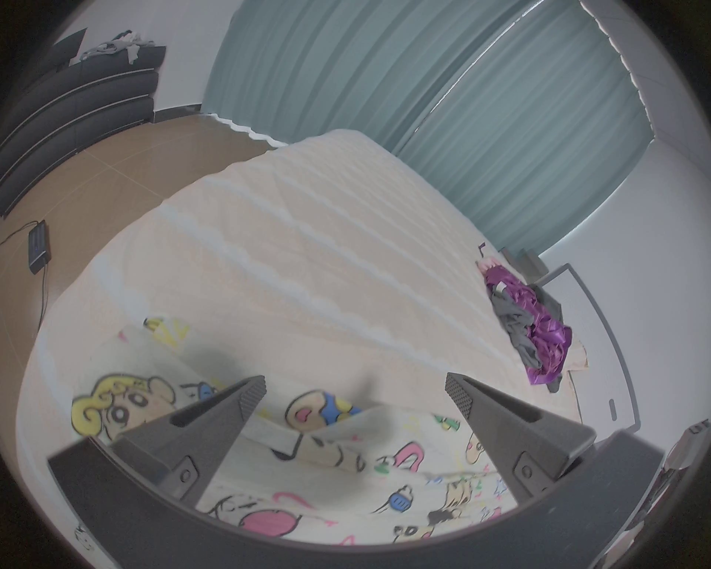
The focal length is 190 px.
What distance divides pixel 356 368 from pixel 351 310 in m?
0.050

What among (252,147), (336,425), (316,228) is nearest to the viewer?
(336,425)

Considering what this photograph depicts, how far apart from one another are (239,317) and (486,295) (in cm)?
49.9

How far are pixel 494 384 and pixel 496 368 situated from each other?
36mm

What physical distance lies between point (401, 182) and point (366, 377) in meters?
0.609

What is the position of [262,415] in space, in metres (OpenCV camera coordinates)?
(-0.050, 0.071, 0.085)

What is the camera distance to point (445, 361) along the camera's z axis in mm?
195

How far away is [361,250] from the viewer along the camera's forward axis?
0.227 meters

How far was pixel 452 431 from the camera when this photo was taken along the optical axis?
13.5 cm

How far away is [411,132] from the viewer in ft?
3.360

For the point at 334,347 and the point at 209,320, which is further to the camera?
the point at 334,347

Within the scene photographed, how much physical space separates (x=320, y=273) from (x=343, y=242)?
62 millimetres

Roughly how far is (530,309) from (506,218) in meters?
1.464

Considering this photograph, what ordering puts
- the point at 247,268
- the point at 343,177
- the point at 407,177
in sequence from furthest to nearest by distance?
the point at 407,177 → the point at 343,177 → the point at 247,268

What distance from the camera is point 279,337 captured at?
0.398 feet

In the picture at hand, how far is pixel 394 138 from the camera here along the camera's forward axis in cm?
109.6

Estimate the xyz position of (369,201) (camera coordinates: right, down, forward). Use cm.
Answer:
(2.5, -14.9, 32.8)

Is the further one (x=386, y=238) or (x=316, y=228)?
(x=386, y=238)

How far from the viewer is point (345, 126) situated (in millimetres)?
1097

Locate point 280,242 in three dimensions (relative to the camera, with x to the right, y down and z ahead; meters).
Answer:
(-0.069, -0.039, 0.168)

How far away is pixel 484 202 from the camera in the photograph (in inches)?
51.05

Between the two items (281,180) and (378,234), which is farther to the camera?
(378,234)

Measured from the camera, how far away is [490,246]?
3.458 ft
